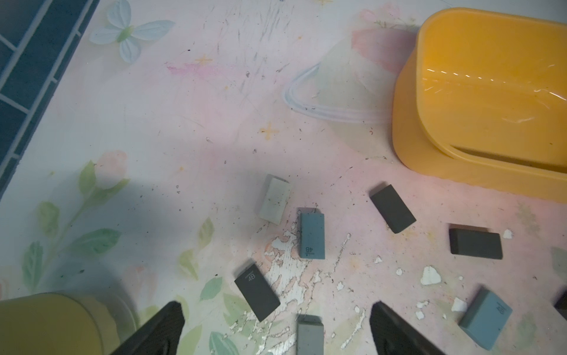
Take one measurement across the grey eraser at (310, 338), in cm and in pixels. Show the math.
Actual size ≈ 2.5 cm
Edges: (296, 338), (323, 338)
Size in the image = 323 - 296 = 27 px
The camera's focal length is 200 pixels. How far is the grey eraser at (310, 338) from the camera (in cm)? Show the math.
Depth = focal length · actual size / size in the image = 200 · 2.5 / 27 = 18.5 cm
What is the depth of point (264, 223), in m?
0.218
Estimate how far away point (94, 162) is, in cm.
23.7
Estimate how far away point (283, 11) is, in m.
0.292
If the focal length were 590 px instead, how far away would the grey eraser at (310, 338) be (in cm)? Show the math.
Depth = focal length · actual size / size in the image = 590 · 2.5 / 27 = 54.6 cm
